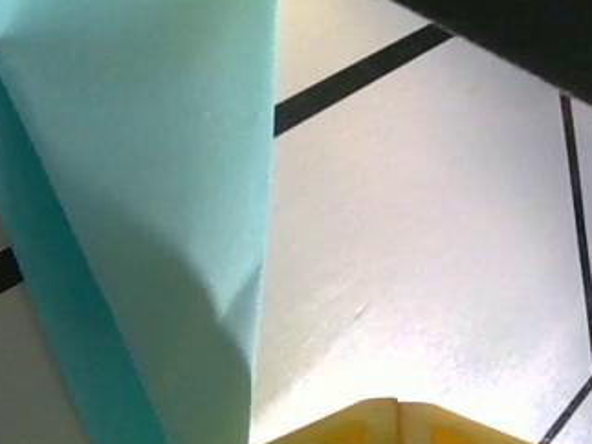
Please report the distance between the lens and the surface at <345, 140>. Round it. Answer: It's 10 centimeters away.
Work out how far the paper at <110, 98> is from the camera's viewpoint. Round it. Answer: The depth is 8 centimeters.
i need the depth for the surface at <274, 72>
Round it. Answer: It's roughly 9 centimeters from the lens.
Checking: how far is the surface at <59, 408> from my camera right now? Round it. Answer: The camera is 9 centimeters from the surface at <59, 408>.
